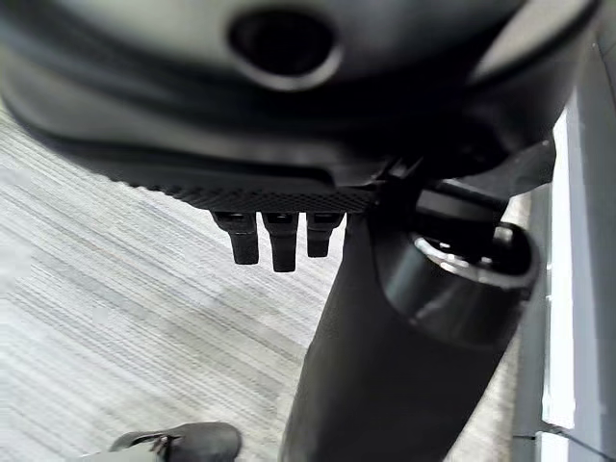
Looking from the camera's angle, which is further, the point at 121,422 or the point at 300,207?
the point at 121,422

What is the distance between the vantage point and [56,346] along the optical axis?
46.1 centimetres

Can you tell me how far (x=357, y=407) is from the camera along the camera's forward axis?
72 mm

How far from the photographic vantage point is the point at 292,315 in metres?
0.559

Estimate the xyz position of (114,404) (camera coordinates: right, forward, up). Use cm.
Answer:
(-32.6, 45.5, -25.5)

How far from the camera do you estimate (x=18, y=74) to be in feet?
0.145

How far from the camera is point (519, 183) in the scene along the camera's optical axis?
6.4 centimetres

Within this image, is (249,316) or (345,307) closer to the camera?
(345,307)

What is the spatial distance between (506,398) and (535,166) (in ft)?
2.309

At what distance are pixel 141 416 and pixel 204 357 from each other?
0.120m

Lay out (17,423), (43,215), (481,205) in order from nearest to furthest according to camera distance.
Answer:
(481,205)
(17,423)
(43,215)

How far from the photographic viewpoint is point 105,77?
0.147 ft

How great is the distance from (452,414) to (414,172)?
54mm

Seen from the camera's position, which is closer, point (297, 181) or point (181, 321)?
point (297, 181)

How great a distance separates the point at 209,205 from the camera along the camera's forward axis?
8.2 cm

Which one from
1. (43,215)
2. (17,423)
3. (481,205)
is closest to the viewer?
(481,205)

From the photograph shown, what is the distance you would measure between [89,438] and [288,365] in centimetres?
31.4

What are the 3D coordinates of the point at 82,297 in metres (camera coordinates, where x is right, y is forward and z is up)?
(-0.403, 0.489, -0.093)

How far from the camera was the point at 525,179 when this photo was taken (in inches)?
2.56

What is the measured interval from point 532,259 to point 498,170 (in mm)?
20

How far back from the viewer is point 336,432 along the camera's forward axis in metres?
0.079

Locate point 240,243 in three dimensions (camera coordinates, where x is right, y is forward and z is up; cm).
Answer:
(-4.4, 15.7, 0.0)
